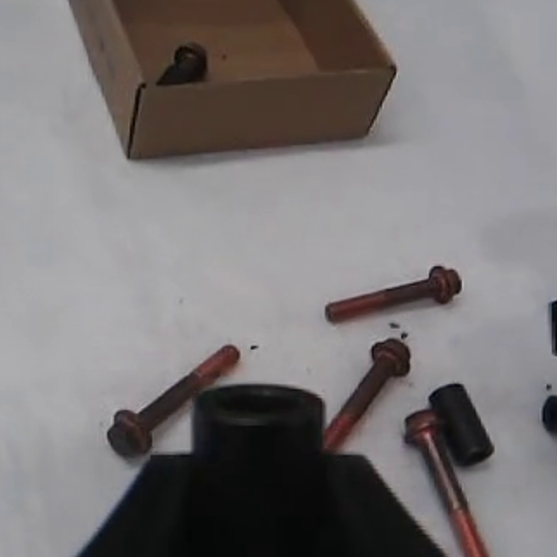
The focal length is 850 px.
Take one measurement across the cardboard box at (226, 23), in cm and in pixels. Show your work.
Actual span ~ 16.0 cm
Endpoints: (81, 36), (360, 12)
Span in pixels = sqrt((360 - 81)**2 + (36 - 12)**2) = 280 px
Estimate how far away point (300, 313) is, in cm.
41.2
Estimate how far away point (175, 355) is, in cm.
38.1
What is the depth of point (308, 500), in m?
0.107
